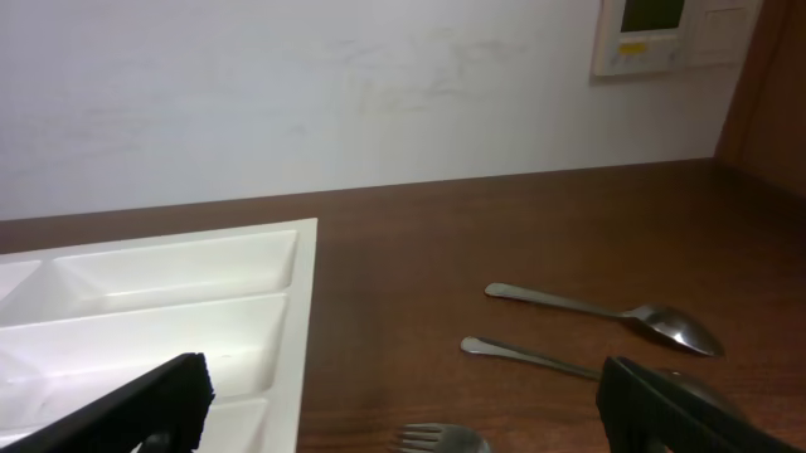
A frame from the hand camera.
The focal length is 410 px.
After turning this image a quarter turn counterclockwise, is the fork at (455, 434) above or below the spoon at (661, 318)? below
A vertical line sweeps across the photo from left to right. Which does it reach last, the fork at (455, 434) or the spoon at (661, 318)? the spoon
